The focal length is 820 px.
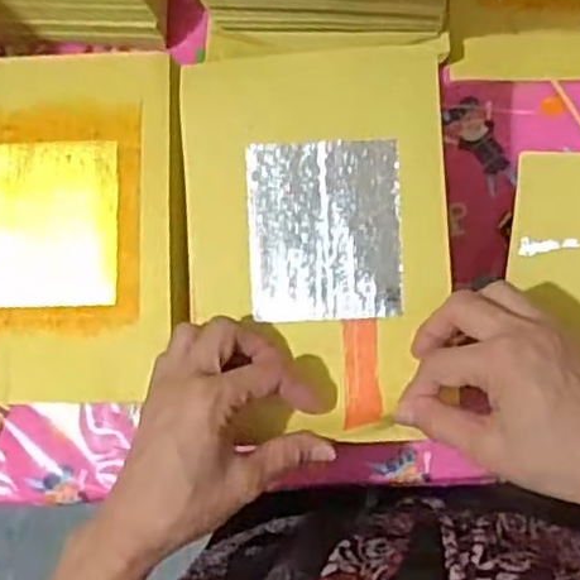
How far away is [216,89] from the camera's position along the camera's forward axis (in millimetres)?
492

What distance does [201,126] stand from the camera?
1.618ft

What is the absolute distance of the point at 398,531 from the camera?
1.668ft

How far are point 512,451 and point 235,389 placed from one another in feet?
0.468

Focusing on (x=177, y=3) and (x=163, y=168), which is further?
(x=177, y=3)

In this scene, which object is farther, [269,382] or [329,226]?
[329,226]

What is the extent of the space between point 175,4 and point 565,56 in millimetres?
297

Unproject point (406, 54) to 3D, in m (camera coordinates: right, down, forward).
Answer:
(0.069, -0.140, 0.480)

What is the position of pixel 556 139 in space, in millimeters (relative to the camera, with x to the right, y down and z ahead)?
(194, -110, 586)

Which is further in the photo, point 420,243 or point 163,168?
point 163,168

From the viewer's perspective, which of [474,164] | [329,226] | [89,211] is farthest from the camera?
[474,164]

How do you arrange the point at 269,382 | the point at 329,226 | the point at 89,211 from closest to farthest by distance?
the point at 269,382, the point at 329,226, the point at 89,211

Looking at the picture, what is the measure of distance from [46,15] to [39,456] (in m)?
0.322

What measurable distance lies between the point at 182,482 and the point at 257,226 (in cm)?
15.8

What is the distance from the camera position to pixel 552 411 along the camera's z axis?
0.380 meters

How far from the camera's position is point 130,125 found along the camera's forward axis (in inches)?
21.03

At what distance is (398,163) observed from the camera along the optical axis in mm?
483

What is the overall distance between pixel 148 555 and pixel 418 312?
199 millimetres

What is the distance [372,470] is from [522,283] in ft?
0.555

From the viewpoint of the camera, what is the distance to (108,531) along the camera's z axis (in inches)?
15.84

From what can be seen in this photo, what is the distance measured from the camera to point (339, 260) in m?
0.485

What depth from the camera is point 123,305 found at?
1.741 feet

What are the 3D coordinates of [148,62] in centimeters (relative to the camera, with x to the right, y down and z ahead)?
(-9.2, -14.9, 53.2)
